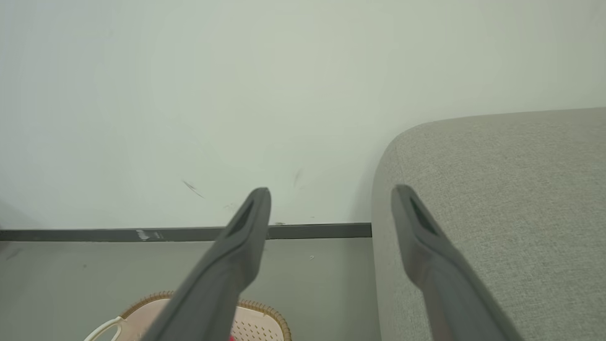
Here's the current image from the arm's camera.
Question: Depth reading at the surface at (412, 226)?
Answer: Looks like 8.4 cm.

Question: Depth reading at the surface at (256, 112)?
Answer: Looks like 59.0 cm.

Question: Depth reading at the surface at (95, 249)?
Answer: Looks like 85.3 cm.

